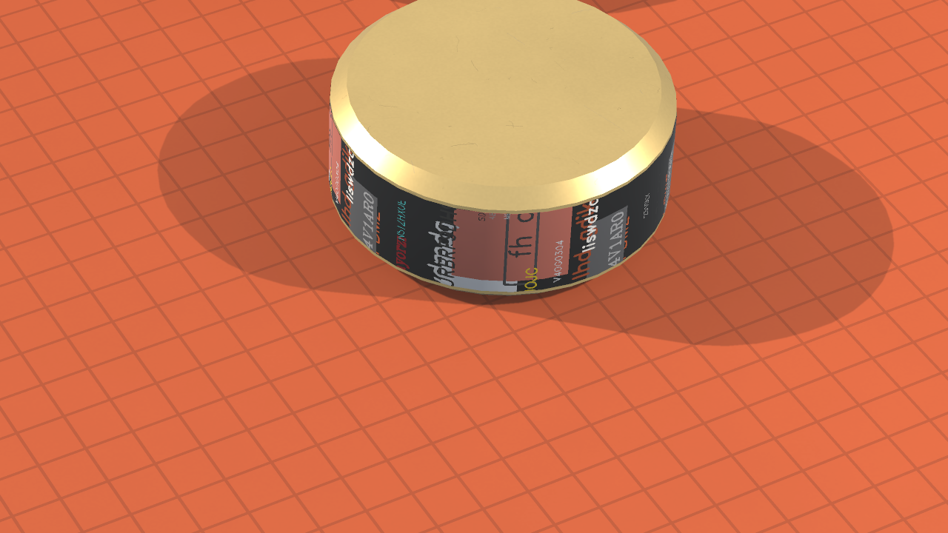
(1) What's the depth to the spot at column 532, row 280?
Solution: 0.883 m
(2) What's the depth to the spot at column 646, row 85?
Solution: 0.897 m
(3) What's the depth to the can @ column 501, row 143?
Solution: 0.879 m
(4) What's the depth to the spot at column 932, row 29?
Solution: 0.974 m
(5) What's the depth to the spot at column 328, row 451?
Solution: 0.849 m
(6) What's the depth to the spot at column 209, row 32?
Solution: 0.962 m
(7) Give the 3D distance separating the can @ column 501, row 143 and the spot at column 646, row 85.
Solution: 0.043 m
